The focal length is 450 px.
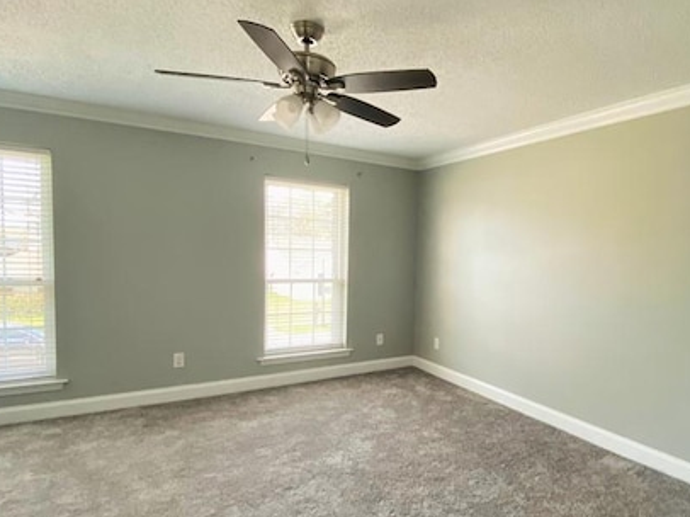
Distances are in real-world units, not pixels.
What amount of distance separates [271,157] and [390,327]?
7.11 ft

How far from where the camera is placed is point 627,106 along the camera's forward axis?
2.77m

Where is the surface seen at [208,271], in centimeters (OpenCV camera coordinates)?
(-116, 13, 419)

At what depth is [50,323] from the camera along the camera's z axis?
3760 millimetres

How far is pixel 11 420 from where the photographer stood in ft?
11.9

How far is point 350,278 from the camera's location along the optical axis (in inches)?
188

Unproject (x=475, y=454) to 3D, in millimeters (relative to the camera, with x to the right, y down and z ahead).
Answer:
(884, 1327, 2831)

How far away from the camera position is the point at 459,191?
14.6ft

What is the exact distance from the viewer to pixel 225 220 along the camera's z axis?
424 centimetres

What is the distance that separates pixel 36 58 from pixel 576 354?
3926 millimetres

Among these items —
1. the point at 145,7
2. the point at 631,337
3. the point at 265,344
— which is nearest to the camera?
the point at 145,7

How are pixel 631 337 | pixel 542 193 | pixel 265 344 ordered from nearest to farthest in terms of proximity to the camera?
pixel 631 337 < pixel 542 193 < pixel 265 344

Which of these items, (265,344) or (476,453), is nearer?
(476,453)

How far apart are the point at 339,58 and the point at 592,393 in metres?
2.80

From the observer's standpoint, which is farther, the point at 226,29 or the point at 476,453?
the point at 476,453

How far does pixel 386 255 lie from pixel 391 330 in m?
0.85

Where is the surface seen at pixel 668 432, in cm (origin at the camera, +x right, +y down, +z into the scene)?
(205, 111, 249)

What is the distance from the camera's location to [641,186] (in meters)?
2.72

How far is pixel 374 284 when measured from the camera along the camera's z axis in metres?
4.89

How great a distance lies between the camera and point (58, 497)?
2578 mm

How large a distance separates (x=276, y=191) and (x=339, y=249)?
2.83ft

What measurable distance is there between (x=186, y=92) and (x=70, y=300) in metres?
1.83

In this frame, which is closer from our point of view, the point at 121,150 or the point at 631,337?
the point at 631,337
